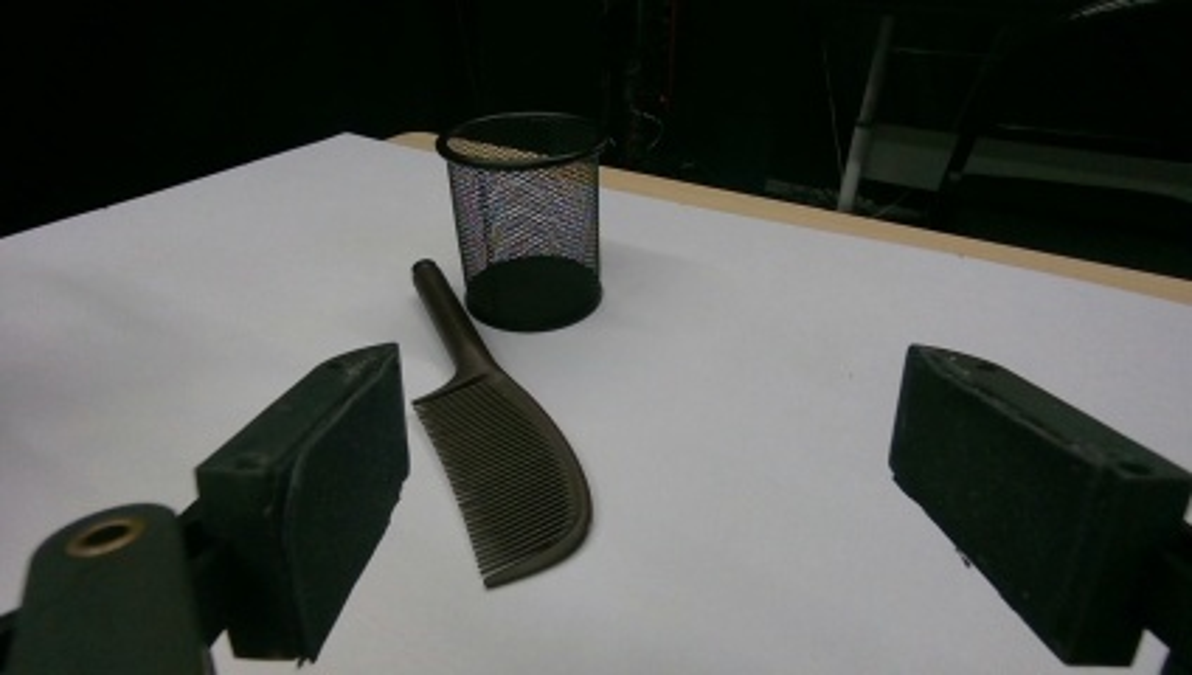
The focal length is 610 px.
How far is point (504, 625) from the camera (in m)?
0.201
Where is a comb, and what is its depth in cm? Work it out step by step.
Pixel: (510, 465)
Opposite edges: (432, 435), (528, 397)
Size in pixels = √((528 − 432)² + (435 − 397)²) = 103 px
Real size ≈ 4.5 cm
Depth = focal length × real size / size in pixels = 610 × 4.5 / 103 = 26.7 cm
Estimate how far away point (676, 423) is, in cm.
28.0
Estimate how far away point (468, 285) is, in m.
0.351
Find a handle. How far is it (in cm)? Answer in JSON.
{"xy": [473, 358], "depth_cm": 30.1}
